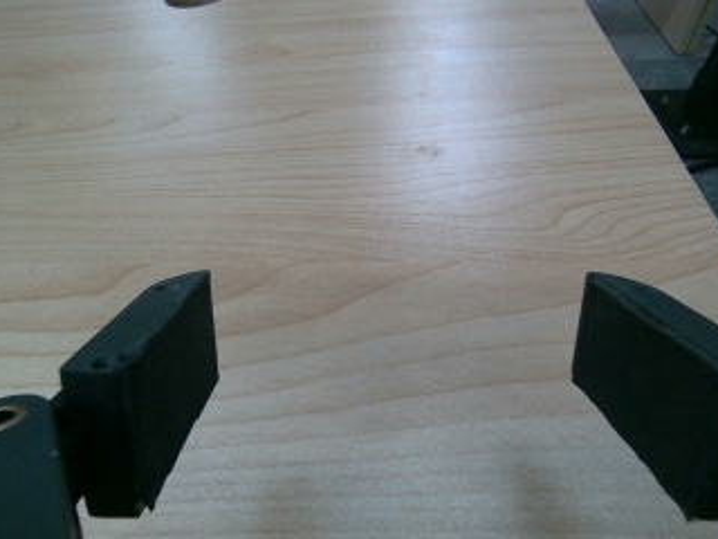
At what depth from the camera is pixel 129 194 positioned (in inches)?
7.88

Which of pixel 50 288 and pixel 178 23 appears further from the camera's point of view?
pixel 178 23

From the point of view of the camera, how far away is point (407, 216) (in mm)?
179

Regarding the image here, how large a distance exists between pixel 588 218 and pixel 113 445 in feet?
0.53

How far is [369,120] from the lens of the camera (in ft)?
0.73

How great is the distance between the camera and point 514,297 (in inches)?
6.01

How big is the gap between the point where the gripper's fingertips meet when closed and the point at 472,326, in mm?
44

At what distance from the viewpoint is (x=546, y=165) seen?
7.57 inches

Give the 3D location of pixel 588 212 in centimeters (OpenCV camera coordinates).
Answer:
(8.2, -2.0, 17.4)

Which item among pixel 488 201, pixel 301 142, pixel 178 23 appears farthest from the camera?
pixel 178 23

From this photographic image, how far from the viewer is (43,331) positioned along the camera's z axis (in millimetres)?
157

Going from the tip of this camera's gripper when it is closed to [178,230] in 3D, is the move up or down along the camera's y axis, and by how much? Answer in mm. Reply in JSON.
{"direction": "up", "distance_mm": 21}

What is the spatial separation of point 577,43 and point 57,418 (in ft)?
0.92

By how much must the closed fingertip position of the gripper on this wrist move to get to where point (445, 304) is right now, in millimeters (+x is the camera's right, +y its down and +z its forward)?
(19, 4, 40)

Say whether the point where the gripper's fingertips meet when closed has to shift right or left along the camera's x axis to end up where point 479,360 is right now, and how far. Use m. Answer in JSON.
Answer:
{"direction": "right", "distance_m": 0.026}

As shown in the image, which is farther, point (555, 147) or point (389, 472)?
point (555, 147)

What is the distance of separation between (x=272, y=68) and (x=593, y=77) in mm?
162

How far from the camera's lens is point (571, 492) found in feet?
0.38

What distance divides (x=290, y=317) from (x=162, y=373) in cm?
8.0

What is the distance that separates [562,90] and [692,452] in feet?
0.65

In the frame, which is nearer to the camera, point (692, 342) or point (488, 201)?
point (692, 342)

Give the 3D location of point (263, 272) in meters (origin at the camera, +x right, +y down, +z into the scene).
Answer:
(-0.033, 0.001, 0.167)

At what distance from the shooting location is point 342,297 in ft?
0.52

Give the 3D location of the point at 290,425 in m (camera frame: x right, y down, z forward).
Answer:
(-0.018, 0.042, 0.131)

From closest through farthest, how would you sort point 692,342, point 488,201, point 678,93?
point 692,342
point 488,201
point 678,93

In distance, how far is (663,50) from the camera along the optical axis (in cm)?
154.7

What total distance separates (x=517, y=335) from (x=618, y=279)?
0.06 metres
